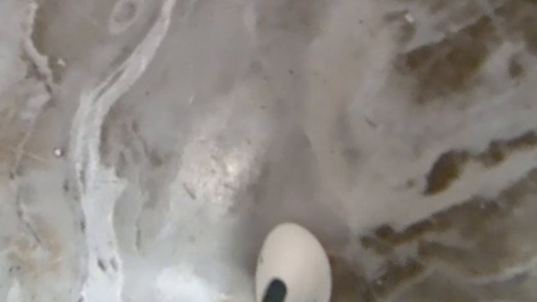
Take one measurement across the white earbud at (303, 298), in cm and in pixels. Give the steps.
Physical span ≈ 1.4 cm
Endpoints: (256, 298), (329, 298)
Span in pixels = 329 − 256 = 73 px
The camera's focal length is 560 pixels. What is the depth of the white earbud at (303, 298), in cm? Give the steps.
Distance from the camera = focal length × physical span ÷ span in pixels = 560 × 1.4 ÷ 73 = 10.7 cm
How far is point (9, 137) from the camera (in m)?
0.125
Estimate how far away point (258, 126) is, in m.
0.108
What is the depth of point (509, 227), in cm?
10.0
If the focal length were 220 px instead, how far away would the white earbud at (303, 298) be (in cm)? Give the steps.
Distance from the camera = focal length × physical span ÷ span in pixels = 220 × 1.4 ÷ 73 = 4.2 cm
